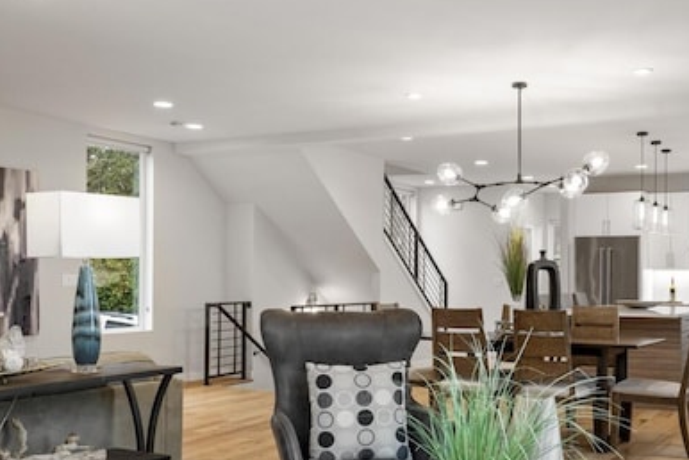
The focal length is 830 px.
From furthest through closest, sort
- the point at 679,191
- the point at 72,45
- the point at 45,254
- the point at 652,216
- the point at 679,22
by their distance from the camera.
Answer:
the point at 679,191
the point at 652,216
the point at 72,45
the point at 679,22
the point at 45,254

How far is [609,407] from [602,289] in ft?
17.7

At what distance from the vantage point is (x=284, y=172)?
886cm

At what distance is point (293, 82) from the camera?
6.22 metres

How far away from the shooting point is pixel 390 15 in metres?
4.60

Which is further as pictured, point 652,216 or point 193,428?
point 652,216

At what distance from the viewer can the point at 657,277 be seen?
422 inches

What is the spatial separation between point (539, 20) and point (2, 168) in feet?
16.2

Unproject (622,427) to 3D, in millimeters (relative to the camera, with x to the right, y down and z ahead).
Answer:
(1987, 1412, 5733)

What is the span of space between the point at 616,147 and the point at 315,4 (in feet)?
16.8

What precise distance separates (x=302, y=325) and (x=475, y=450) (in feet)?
6.49

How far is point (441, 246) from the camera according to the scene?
1249 centimetres

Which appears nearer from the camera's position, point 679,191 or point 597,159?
point 597,159

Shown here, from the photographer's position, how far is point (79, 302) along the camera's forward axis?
349cm

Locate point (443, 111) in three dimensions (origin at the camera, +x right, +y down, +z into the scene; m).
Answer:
(0.85, -1.01, 7.15)

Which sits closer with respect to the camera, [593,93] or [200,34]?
[200,34]

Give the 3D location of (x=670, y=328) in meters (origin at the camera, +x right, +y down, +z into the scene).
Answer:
(2.96, 0.90, 7.29)

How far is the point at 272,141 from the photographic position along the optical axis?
854cm

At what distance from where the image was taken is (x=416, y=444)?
3387 mm

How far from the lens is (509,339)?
5.63 metres

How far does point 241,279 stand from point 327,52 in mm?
4761

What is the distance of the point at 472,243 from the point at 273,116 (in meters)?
5.54

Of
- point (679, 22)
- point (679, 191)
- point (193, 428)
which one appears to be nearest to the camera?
point (679, 22)
